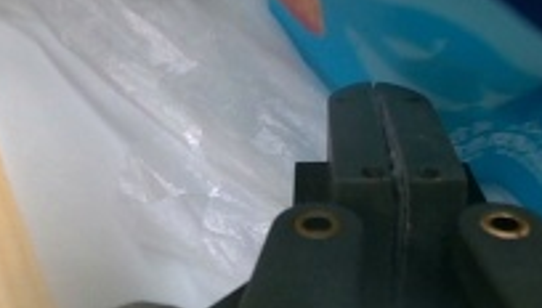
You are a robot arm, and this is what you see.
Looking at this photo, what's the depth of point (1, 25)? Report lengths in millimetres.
216
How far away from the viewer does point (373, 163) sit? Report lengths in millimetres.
83
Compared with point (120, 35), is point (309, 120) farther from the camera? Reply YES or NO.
NO.
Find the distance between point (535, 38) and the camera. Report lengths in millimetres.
88
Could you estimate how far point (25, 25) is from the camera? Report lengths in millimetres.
214
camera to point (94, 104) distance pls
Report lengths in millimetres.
194
